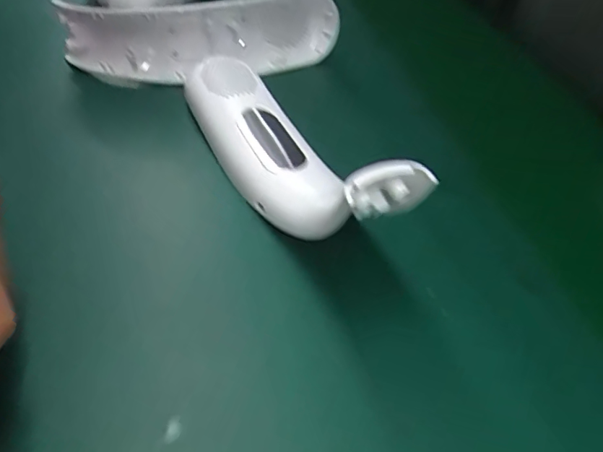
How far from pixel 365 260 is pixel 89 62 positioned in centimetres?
24.8

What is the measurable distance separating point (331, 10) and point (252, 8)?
0.07 metres

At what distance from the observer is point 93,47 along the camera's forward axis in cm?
34.8

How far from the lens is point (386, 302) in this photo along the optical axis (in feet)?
0.84

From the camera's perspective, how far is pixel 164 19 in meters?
0.34

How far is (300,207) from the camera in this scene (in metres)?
0.25

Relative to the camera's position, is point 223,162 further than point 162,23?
No

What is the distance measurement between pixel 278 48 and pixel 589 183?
0.26 m

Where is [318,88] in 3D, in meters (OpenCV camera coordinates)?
(0.017, -0.135, 0.496)

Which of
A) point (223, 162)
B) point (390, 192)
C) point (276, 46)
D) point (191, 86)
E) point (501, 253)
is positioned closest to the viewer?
point (390, 192)

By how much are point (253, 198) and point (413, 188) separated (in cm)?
9.3

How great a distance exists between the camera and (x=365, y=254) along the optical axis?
259 millimetres

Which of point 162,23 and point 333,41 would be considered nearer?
point 162,23

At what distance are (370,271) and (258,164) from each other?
0.08 meters

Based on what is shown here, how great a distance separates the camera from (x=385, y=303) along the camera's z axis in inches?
10.07

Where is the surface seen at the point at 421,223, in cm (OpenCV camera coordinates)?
(6.3, -0.1, 26.9)

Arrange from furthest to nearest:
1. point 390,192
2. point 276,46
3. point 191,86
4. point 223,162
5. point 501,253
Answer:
point 276,46
point 191,86
point 223,162
point 501,253
point 390,192

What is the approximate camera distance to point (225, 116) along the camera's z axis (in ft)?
1.00

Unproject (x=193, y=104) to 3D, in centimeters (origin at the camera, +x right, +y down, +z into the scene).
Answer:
(-7.0, -7.9, 32.6)

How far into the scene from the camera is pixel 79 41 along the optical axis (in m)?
0.35

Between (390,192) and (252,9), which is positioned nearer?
(390,192)

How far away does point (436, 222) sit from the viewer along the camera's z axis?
26.5cm

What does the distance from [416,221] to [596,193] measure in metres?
0.20
